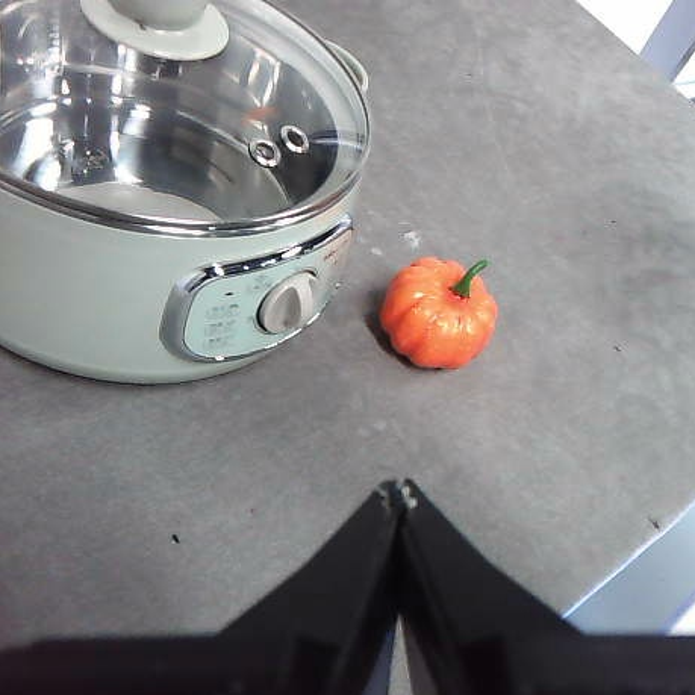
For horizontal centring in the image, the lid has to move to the right.
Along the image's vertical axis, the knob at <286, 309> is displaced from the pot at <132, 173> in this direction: down.
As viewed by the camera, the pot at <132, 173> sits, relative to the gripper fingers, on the left.
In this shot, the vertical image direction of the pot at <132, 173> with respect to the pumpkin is up.
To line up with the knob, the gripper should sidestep left.
